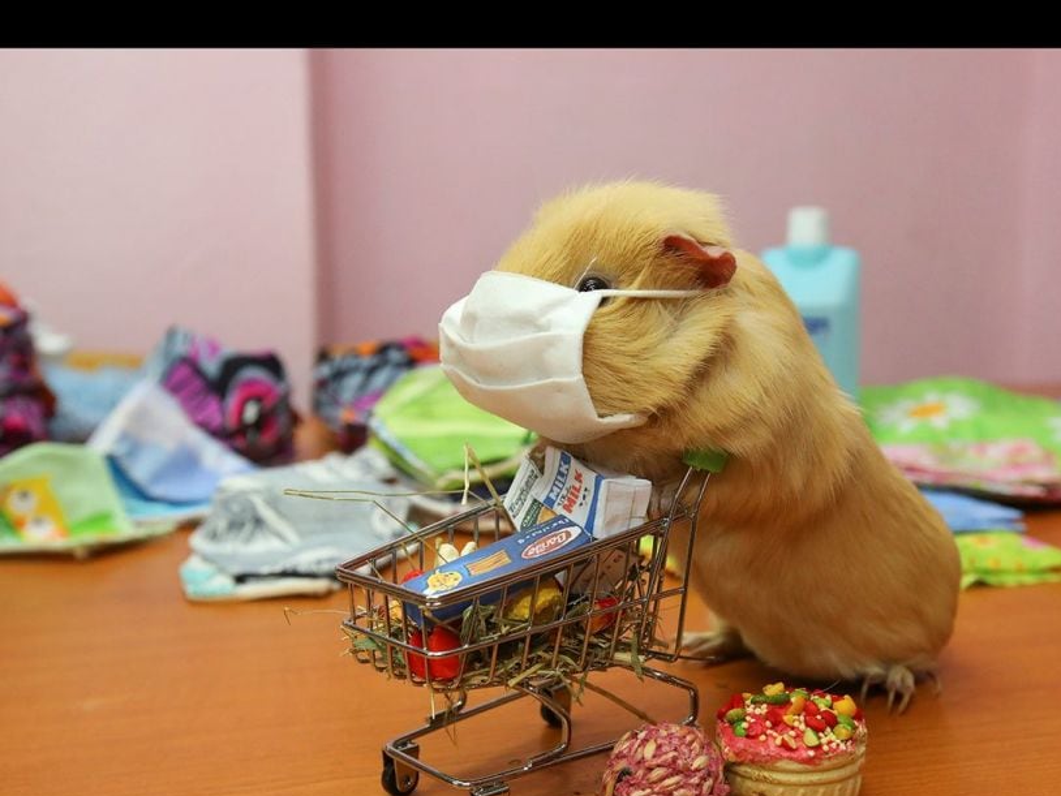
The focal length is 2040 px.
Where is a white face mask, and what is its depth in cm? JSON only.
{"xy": [529, 355], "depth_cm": 71.4}
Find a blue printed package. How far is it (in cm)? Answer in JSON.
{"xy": [495, 566], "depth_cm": 70.4}
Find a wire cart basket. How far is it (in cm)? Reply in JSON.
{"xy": [522, 632], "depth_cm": 70.3}
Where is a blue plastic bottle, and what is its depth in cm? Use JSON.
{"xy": [821, 291], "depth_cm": 131.6}
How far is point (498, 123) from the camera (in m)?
1.670
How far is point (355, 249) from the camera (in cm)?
168.8
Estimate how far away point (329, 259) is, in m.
1.687
